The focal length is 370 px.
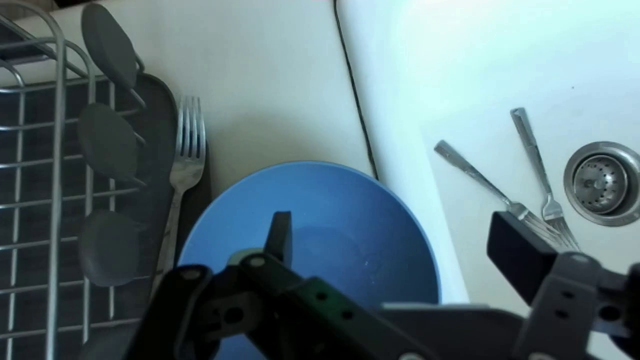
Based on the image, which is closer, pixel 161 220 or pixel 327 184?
pixel 327 184

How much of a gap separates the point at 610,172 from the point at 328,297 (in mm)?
556

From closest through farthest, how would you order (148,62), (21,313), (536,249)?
(536,249)
(21,313)
(148,62)

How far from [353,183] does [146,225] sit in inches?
6.44

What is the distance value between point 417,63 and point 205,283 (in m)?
0.480

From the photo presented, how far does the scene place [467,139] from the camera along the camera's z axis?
0.491m

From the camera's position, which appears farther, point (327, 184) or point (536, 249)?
point (327, 184)

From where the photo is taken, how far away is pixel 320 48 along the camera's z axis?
12.80 inches

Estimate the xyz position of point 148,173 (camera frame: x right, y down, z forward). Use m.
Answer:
(-0.138, -0.007, 0.290)

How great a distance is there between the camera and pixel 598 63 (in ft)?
1.643

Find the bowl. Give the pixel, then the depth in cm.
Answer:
[350, 235], 29.1 cm

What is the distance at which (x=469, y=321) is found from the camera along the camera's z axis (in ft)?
0.300

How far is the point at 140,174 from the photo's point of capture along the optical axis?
0.946 ft

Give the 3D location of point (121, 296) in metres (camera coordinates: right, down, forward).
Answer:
(-0.146, 0.083, 0.266)

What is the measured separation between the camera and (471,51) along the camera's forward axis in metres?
0.509

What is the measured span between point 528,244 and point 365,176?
122 millimetres

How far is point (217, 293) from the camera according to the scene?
0.359ft

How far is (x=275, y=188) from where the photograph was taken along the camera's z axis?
0.838 ft
